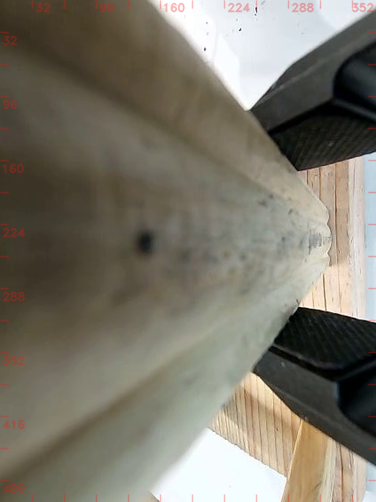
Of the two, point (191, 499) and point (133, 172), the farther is point (191, 499).
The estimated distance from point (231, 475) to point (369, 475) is 146 millimetres.
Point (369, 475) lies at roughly 162 millimetres from the camera.
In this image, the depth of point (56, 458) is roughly 32 millimetres.
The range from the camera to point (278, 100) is 61 millimetres.
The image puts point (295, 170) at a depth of 78 millimetres.
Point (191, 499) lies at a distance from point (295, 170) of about 384 millimetres.
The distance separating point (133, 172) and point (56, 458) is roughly 36 millimetres.
